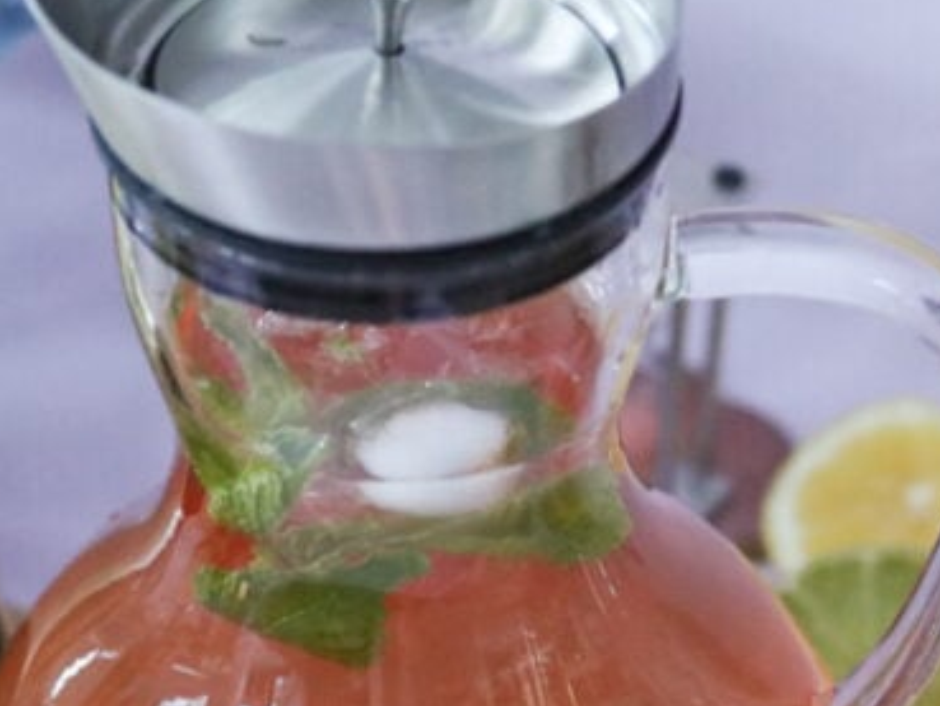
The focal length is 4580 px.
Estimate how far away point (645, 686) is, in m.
0.730
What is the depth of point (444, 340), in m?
0.695
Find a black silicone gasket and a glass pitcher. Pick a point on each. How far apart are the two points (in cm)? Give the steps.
Black silicone gasket: at (385, 271), depth ≈ 66.5 cm
Glass pitcher: at (419, 582), depth ≈ 71.3 cm
Difference across the image ≈ 4.6 cm
Depth difference = 71.3 − 66.5 = 4.8 cm
Distance = √(difference across the image² + depth difference²) = √(4.6² + 4.8²) = 6.6 cm
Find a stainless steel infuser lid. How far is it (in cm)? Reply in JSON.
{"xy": [357, 26], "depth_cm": 69.1}
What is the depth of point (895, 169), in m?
1.013
